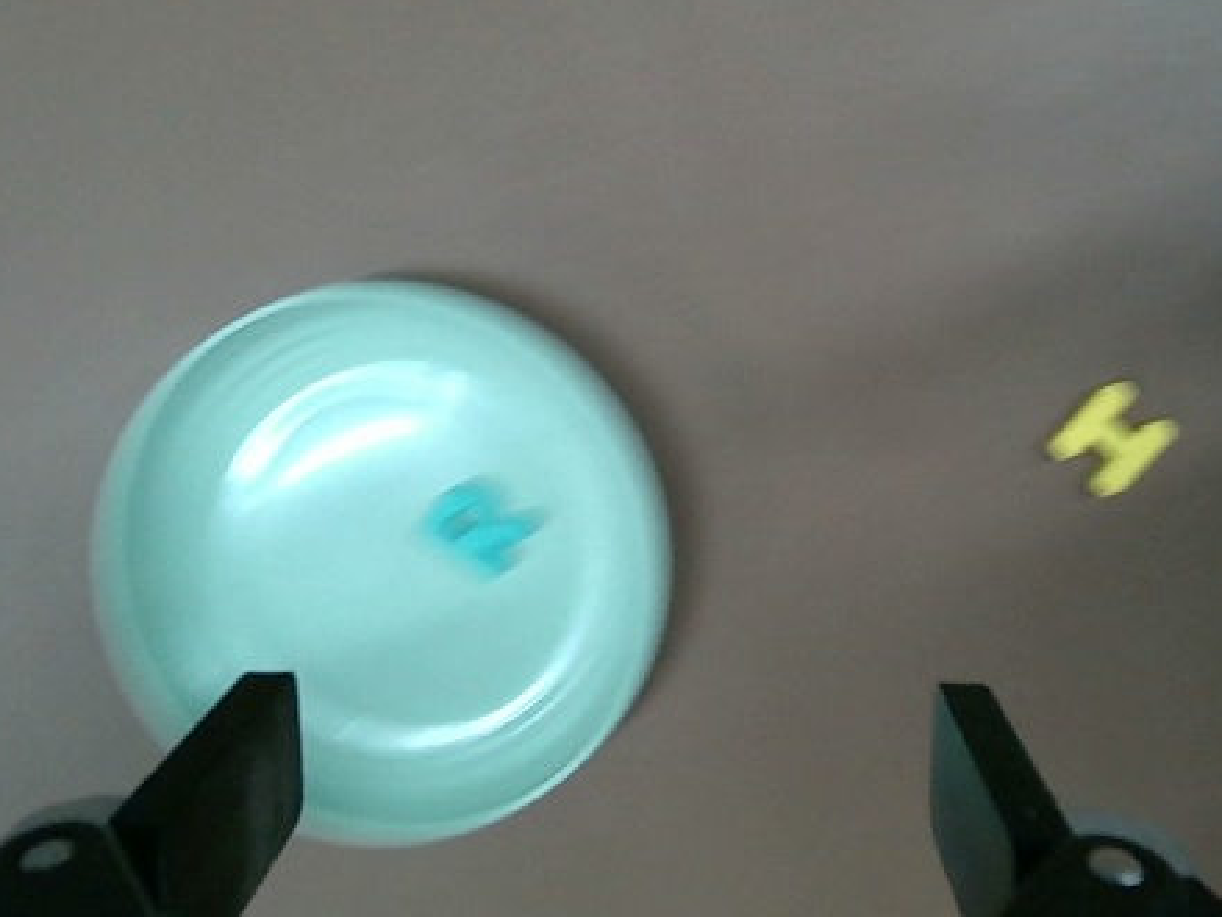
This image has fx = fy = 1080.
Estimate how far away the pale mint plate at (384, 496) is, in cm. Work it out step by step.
Actual span ≈ 20.1 cm
Edge pixels: (145, 403), (626, 708)
Apparent span = √((626 − 145)² + (708 − 403)²) = 570 px
Depth = focal length × actual span / apparent span = 1080 × 20.1 / 570 = 38.1 cm
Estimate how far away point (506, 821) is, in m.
0.413
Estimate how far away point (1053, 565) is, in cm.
39.6
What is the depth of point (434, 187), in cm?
39.5
